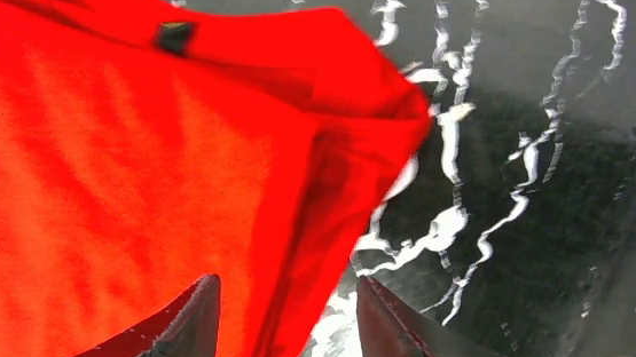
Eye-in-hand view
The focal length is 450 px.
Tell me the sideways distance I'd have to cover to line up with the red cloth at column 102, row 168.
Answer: Left 0.09 metres
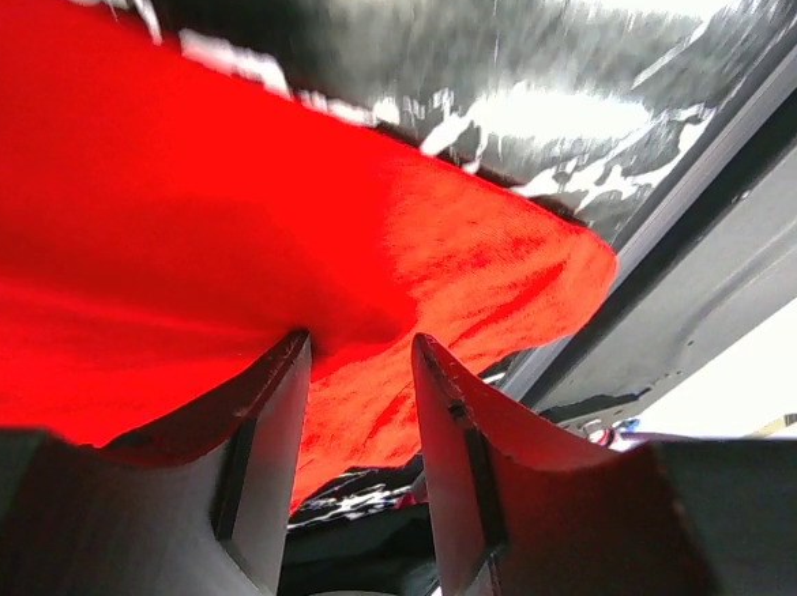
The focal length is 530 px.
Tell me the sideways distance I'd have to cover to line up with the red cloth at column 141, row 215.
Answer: Left 0.04 metres
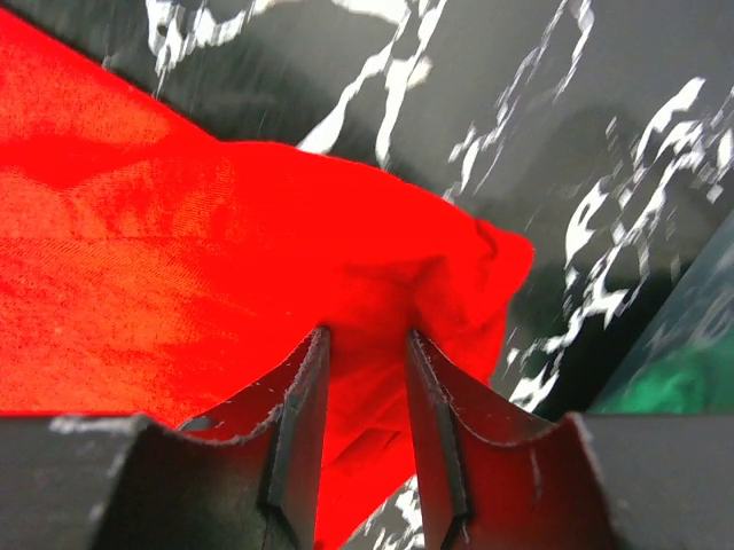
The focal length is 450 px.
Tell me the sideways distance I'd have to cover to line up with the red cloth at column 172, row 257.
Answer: Left 0.05 metres
